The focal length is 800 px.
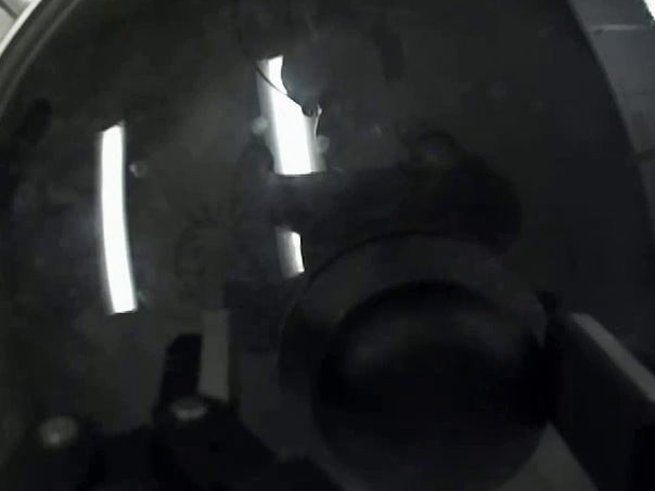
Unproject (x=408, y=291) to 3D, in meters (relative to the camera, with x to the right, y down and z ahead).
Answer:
(0.016, 0.009, 0.161)

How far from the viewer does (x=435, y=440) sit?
0.160 meters

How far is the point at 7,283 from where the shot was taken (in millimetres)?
209

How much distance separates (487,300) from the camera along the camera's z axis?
161 mm

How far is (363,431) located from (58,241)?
103mm

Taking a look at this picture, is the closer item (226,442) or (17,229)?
(226,442)

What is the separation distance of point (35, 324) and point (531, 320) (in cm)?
13.0

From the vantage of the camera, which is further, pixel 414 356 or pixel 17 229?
pixel 17 229

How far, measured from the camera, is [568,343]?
16.2 centimetres

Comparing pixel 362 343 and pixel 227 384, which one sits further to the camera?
pixel 362 343

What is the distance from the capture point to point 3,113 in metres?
0.200

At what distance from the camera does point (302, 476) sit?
0.099 meters

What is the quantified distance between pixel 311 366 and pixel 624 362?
58 millimetres

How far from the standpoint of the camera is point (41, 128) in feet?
0.675

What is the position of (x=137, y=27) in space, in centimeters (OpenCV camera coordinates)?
(-5.0, -5.7, 20.5)

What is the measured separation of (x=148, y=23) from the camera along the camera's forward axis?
205mm

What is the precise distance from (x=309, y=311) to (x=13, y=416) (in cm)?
9.9

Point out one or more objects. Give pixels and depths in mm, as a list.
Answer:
- round black knob (428, 405): 159 mm
